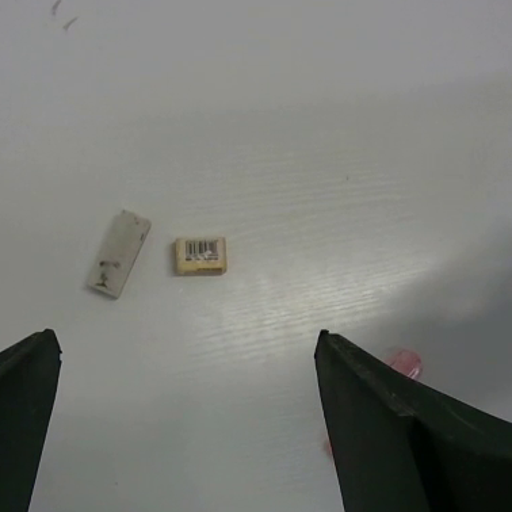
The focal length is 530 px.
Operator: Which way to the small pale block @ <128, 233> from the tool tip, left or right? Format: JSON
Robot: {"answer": "left"}
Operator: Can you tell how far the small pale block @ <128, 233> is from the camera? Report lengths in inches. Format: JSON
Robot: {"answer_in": 13.3}
